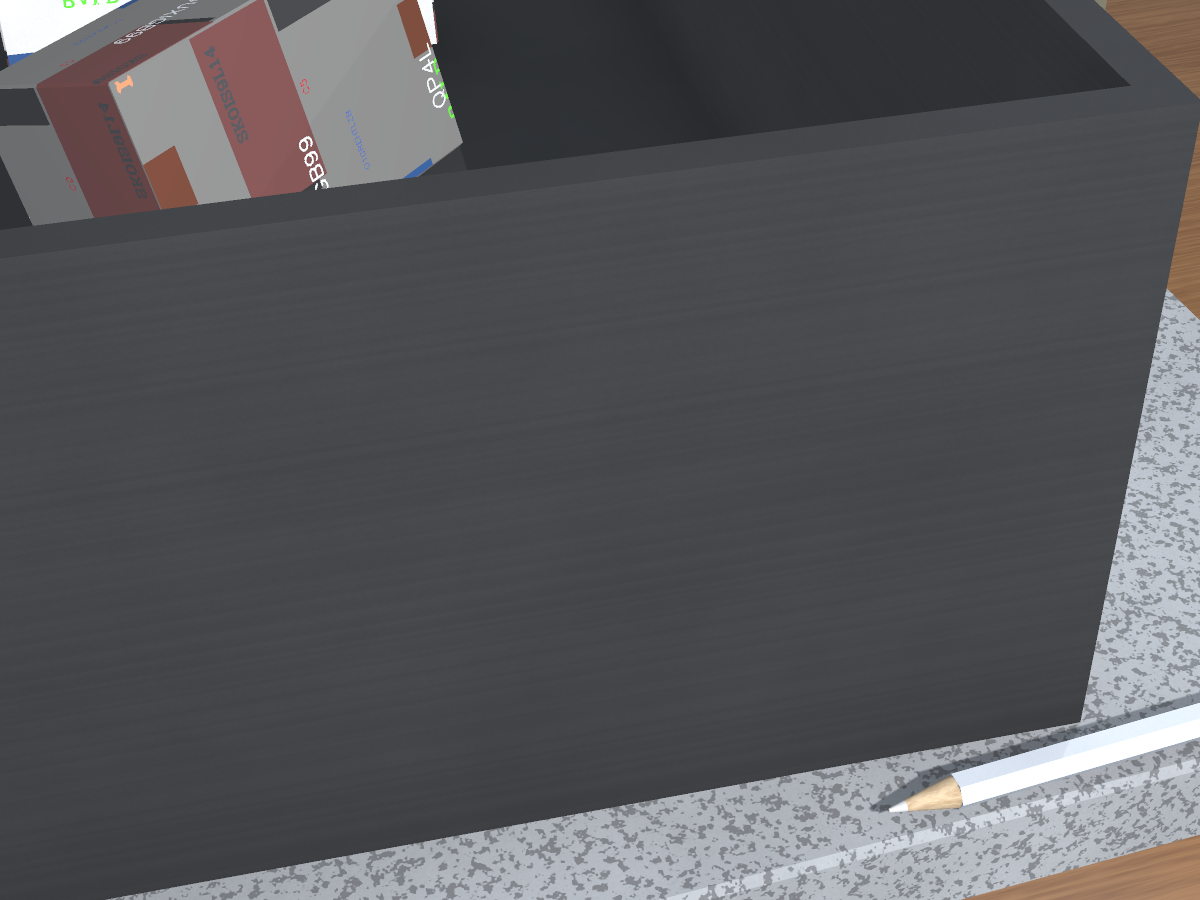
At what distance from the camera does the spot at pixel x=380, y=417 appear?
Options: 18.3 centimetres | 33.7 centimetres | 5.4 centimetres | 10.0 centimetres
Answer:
33.7 centimetres
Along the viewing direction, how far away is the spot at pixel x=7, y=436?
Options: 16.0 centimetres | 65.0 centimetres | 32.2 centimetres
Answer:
32.2 centimetres
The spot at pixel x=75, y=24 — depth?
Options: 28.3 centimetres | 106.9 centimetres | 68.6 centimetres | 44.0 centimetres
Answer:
68.6 centimetres
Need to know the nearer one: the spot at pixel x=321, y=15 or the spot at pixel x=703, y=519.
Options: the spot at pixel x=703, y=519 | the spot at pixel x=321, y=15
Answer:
the spot at pixel x=703, y=519
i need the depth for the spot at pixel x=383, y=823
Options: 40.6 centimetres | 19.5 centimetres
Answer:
40.6 centimetres
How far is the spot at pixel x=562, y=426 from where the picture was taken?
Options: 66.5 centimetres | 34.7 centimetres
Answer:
34.7 centimetres
